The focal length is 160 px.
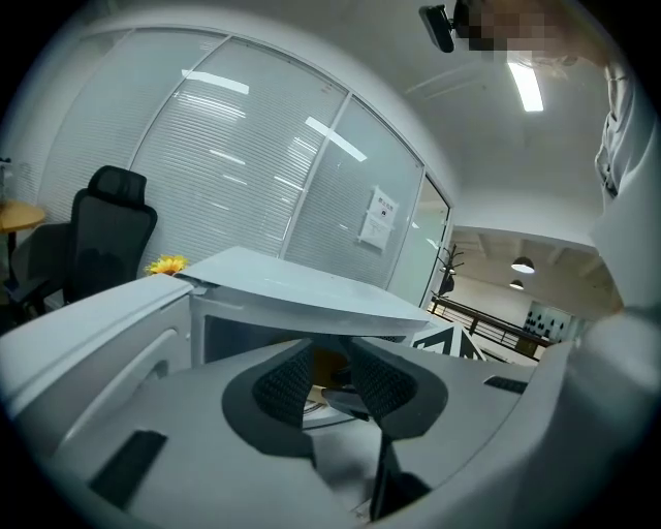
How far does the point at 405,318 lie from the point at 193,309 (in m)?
0.26

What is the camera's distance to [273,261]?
1.040 ft

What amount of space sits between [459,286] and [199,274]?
4664mm

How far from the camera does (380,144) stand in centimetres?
111.5

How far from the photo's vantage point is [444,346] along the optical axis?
11.4 cm

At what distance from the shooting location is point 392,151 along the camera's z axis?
119.3cm

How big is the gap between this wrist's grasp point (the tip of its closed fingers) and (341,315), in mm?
60

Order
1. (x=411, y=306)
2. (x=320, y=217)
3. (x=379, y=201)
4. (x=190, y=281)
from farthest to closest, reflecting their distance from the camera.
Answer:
(x=379, y=201)
(x=320, y=217)
(x=411, y=306)
(x=190, y=281)

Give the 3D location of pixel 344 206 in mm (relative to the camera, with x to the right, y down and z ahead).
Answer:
(94, -415, 1081)

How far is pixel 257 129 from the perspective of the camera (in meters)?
0.70

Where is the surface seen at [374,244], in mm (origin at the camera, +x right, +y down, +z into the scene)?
(365, -164, 1292)

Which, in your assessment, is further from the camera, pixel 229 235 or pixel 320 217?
pixel 320 217

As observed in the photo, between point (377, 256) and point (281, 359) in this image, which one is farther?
point (377, 256)

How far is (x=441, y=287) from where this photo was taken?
5.866 ft

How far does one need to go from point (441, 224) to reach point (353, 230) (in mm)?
1620

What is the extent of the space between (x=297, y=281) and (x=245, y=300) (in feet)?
0.34

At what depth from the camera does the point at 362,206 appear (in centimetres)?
115.3

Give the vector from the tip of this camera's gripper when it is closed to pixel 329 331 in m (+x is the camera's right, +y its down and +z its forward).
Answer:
(-0.010, 0.024, 0.060)

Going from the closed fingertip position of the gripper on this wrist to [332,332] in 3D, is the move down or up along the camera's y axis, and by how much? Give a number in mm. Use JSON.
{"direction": "down", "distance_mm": 26}

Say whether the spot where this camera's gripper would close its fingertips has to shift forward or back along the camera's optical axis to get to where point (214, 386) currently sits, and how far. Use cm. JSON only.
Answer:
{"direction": "back", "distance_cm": 6.4}

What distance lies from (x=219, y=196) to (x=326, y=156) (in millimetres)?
722

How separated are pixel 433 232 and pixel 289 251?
6.101ft

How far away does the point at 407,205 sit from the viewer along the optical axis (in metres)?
1.41

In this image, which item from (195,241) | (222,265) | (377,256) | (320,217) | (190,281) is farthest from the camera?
(377,256)

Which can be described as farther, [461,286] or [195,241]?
[461,286]

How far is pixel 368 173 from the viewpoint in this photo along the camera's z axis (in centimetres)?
111.7

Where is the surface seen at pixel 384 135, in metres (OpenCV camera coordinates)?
(0.473, -1.137, 1.118)
